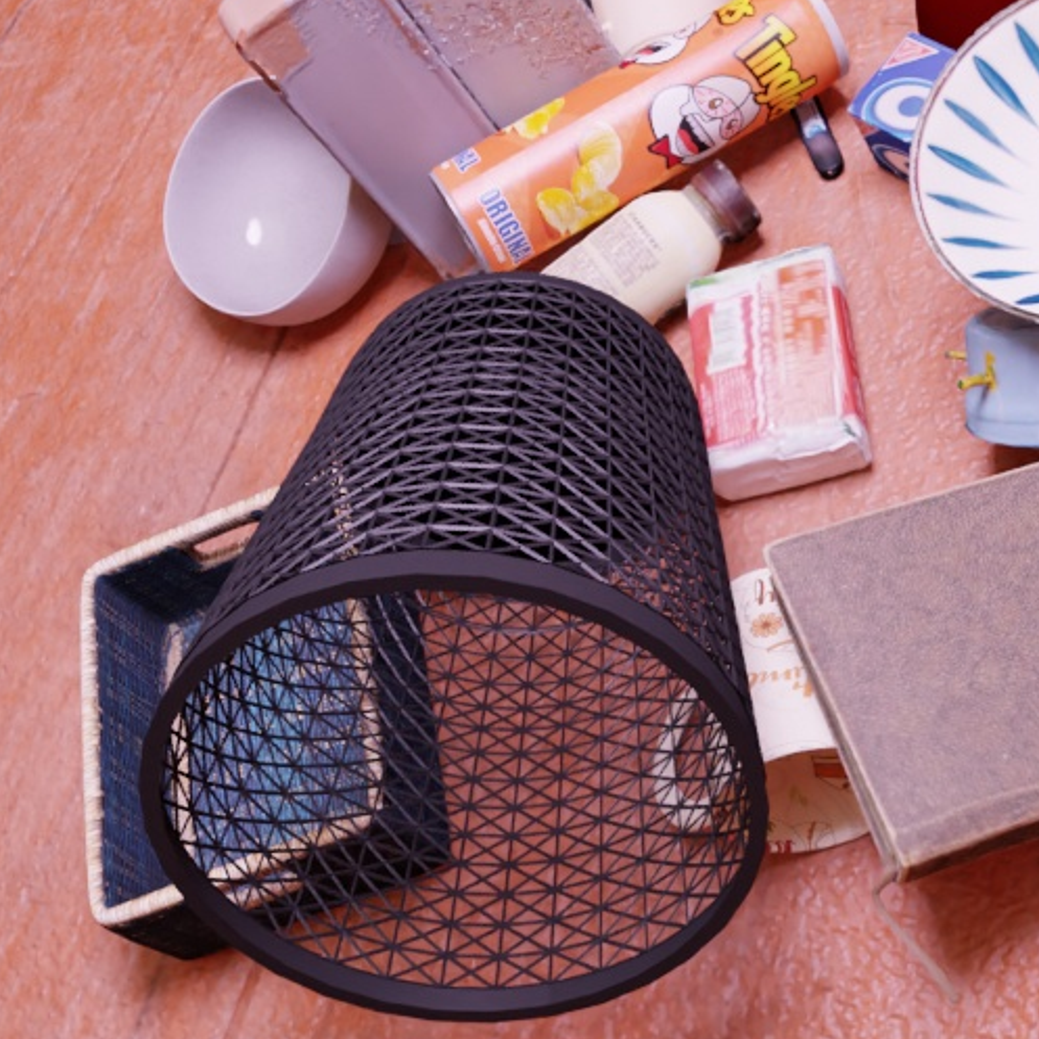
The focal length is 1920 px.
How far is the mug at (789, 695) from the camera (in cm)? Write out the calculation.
Edge pixels: (768, 568), (809, 852)
True size: about 12.1 cm
Size in the image = sqrt((809 - 768)^2 + (852 - 568)^2) = 287 px
Depth = focal length * true size / size in the image = 1920 * 12.1 / 287 = 80.9 cm
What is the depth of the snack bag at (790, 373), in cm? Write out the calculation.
Edge pixels: (754, 261), (795, 488)
True size: about 10.9 cm
Size in the image = sqrt((795 - 754)^2 + (488 - 261)^2) = 231 px
Depth = focal length * true size / size in the image = 1920 * 10.9 / 231 = 90.6 cm
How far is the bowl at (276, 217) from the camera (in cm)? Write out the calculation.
Edge pixels: (189, 127), (349, 301)
True size: about 12.8 cm
Size in the image = sqrt((349 - 189)^2 + (301 - 127)^2) = 236 px
Depth = focal length * true size / size in the image = 1920 * 12.8 / 236 = 104.1 cm
